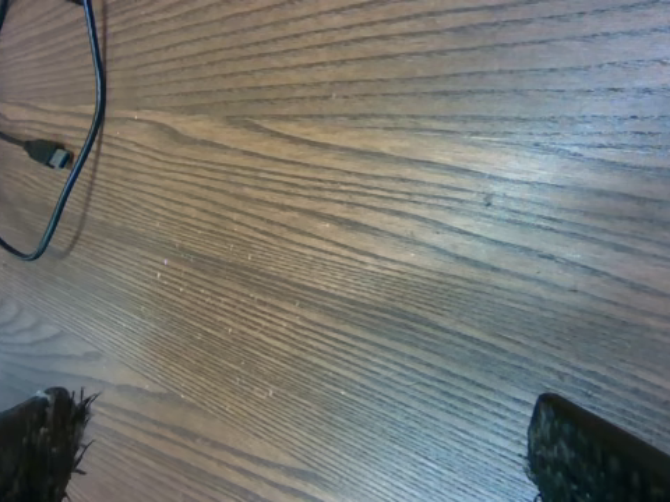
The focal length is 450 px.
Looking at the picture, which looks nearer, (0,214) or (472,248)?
(472,248)

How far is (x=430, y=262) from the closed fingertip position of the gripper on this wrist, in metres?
0.10

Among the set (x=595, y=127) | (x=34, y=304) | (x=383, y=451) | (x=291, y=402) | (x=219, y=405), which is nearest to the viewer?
(x=595, y=127)

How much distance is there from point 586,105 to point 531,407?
0.11 metres

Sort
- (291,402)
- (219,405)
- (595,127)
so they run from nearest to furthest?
(595,127), (291,402), (219,405)

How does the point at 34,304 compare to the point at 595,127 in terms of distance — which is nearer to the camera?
the point at 595,127

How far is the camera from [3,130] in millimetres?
345

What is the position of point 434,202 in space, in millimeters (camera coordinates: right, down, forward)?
(39, -19, 179)

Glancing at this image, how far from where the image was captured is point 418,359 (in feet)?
0.62

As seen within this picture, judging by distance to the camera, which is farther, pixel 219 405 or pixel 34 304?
pixel 34 304

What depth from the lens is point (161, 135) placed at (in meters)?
0.25

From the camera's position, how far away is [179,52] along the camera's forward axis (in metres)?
0.24

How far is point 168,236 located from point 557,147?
0.20 metres

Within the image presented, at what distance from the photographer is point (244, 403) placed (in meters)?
0.24

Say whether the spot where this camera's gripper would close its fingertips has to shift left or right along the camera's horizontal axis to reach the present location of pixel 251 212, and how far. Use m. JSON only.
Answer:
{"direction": "left", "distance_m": 0.036}

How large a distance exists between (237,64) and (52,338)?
0.26m

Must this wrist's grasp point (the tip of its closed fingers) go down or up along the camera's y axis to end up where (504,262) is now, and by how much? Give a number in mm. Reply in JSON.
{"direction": "up", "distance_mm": 30}

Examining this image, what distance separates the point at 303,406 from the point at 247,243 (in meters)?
0.09

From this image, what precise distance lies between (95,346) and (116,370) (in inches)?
1.03

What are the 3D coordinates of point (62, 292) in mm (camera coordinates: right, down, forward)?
(-201, 30, 321)

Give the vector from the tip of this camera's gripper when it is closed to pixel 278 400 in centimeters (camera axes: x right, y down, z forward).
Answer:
(-2.4, 4.1, 13.3)

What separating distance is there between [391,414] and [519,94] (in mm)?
137

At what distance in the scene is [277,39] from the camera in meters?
0.21

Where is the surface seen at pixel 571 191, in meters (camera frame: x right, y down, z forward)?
(0.079, -0.020, 0.156)

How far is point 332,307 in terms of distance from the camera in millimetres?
206

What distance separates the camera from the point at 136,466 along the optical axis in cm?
29.5

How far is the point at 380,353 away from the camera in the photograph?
19.7 cm
